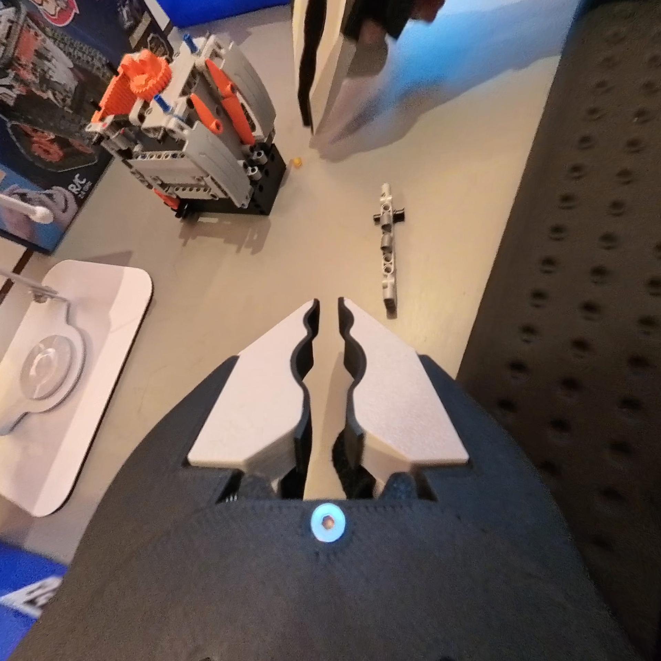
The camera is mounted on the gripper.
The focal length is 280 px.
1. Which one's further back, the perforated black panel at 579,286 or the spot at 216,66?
the spot at 216,66
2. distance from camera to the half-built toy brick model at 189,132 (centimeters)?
17.4 centimeters
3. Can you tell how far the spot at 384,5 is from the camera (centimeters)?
17.9 centimeters
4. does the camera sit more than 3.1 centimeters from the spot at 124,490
yes
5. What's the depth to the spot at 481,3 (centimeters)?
25.2 centimeters
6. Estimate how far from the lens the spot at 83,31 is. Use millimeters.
293 millimeters
